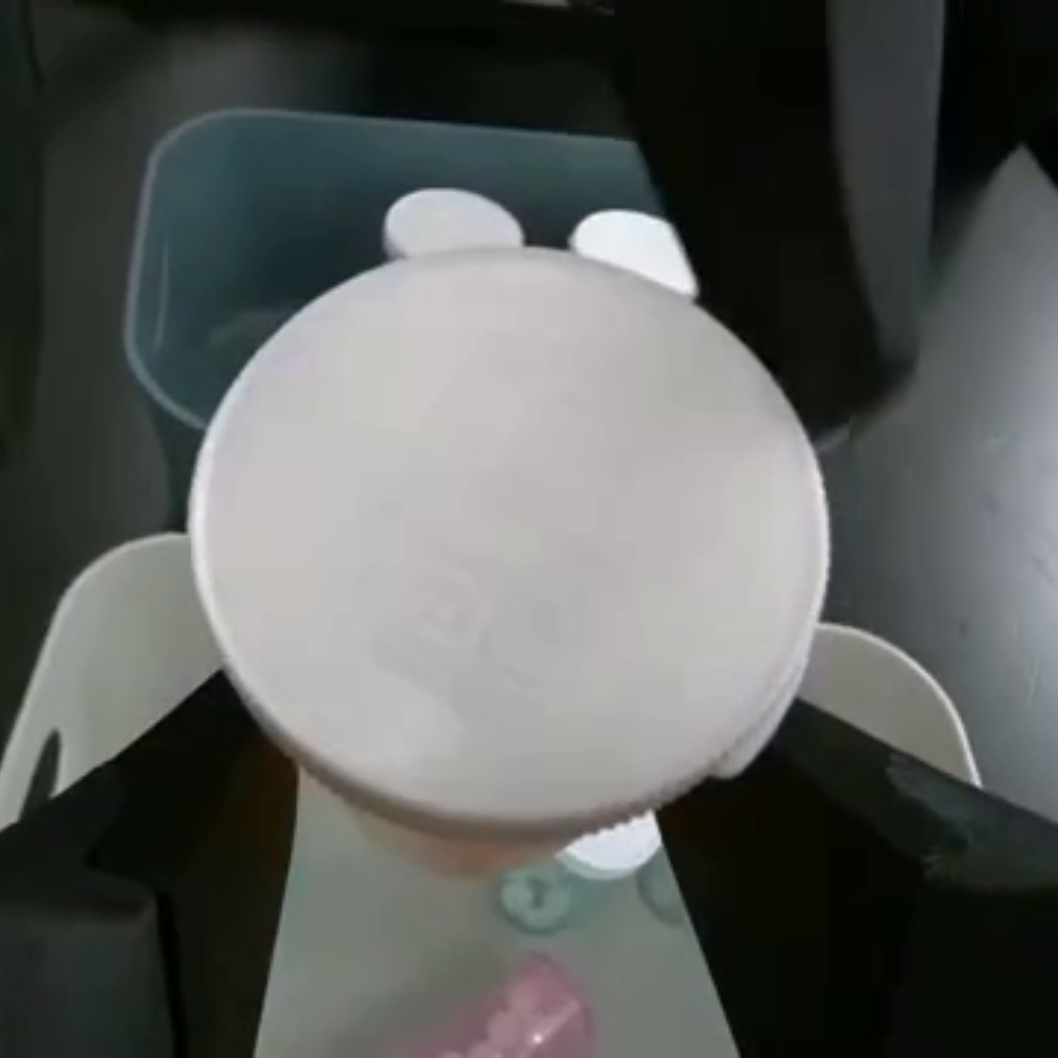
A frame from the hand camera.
[INFO] object width the white cap at pixel 509,509: 41mm
[INFO] shallower of the small pink bottle at pixel 536,1000 and the blue bin at pixel 274,186: the small pink bottle
